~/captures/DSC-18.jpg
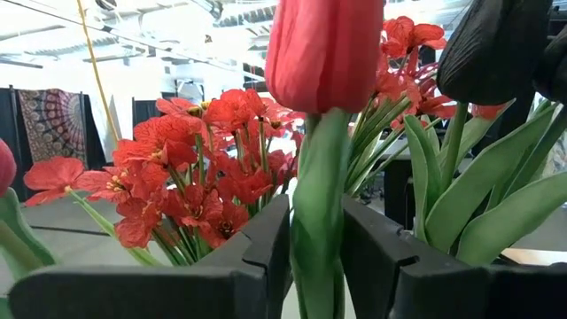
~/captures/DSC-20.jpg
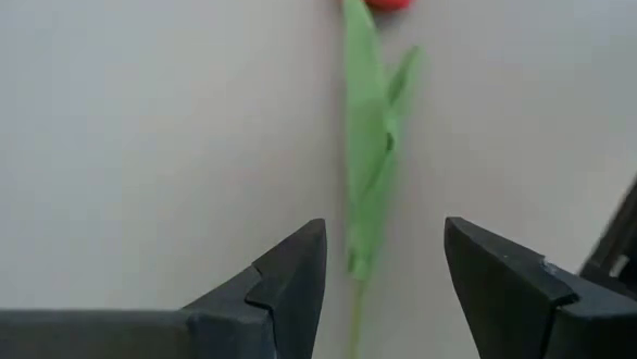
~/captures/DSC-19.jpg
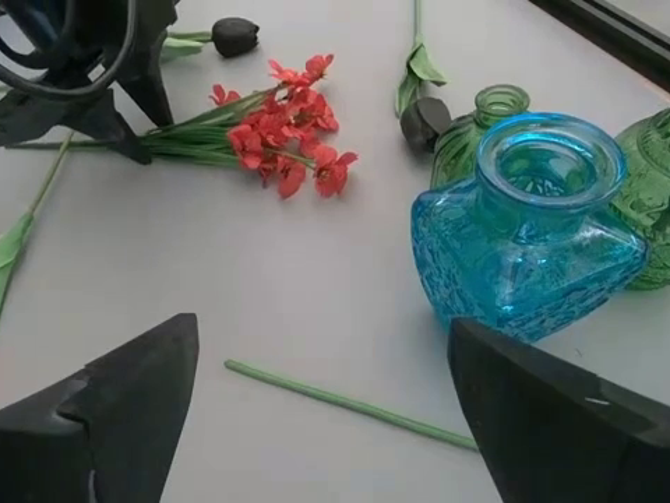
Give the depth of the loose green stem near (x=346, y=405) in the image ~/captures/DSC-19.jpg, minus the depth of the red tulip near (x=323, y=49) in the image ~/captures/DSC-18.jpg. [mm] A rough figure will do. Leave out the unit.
171
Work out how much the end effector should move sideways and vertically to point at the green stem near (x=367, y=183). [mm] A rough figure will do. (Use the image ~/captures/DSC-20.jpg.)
3 left; 2 up
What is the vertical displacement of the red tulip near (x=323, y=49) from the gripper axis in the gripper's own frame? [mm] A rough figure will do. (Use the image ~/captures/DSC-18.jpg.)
58 up
